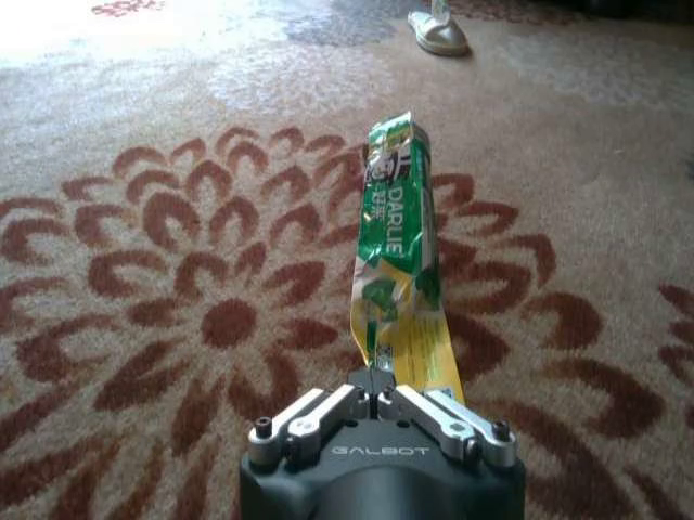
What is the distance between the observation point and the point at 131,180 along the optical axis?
0.391 m

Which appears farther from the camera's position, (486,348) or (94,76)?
(94,76)

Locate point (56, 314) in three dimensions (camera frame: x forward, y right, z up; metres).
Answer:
(0.266, -0.223, -0.029)

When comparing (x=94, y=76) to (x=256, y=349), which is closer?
(x=256, y=349)

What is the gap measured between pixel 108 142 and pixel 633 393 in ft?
1.877

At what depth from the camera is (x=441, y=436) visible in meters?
0.122

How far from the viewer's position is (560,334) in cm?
25.7

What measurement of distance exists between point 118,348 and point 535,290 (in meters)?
0.317

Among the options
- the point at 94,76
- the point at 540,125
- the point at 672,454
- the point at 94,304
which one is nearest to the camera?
the point at 672,454

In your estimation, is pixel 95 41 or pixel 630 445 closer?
pixel 630 445

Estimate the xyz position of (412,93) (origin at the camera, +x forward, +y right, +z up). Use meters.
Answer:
(0.582, 0.102, 0.210)

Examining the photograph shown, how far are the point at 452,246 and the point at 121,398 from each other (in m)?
0.270

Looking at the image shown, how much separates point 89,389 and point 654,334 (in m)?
0.393

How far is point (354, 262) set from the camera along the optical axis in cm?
30.7

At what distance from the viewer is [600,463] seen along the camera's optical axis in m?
0.197

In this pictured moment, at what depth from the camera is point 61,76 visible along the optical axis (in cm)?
62.3

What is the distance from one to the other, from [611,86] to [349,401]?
2.343 ft

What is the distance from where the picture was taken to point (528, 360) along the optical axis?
9.52 inches

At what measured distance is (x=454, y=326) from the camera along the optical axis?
26.2cm

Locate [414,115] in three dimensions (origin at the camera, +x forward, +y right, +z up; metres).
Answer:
(0.524, 0.095, 0.165)

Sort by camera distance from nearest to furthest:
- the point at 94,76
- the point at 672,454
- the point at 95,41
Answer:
the point at 672,454 → the point at 94,76 → the point at 95,41

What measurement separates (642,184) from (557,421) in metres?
0.310

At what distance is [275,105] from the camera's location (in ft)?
1.767
